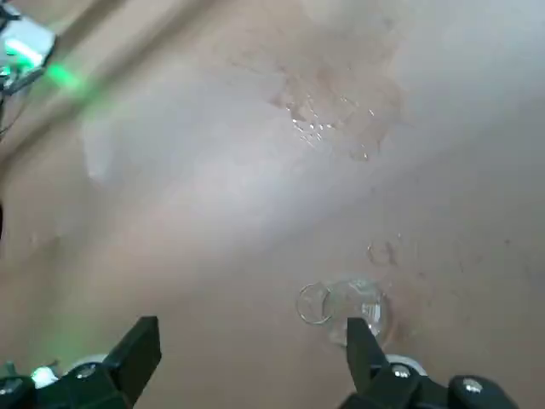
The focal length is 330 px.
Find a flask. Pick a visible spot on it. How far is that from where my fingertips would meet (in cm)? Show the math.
Where the fingertips would meet: pixel (255, 321), depth ≈ 15.6 cm
Flask: pixel (348, 307), depth ≈ 41.3 cm
Forward = object depth − fingertip depth = 41.3 − 15.6 = 25.7 cm
Right of the fingertips ≈ 10.3 cm
Down from the fingertips ≈ 7.3 cm
Distance = √(forward² + right² + down²) = √(25.7² + 10.3² + 7.3²) = 28.6 cm
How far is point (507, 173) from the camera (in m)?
0.385
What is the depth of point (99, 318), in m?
0.590
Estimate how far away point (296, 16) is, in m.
0.614
